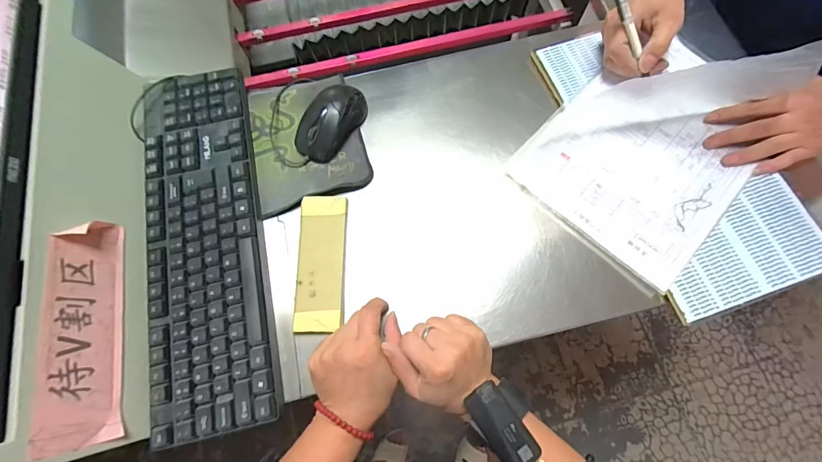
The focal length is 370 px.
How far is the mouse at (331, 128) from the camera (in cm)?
45.5
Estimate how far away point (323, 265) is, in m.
0.401
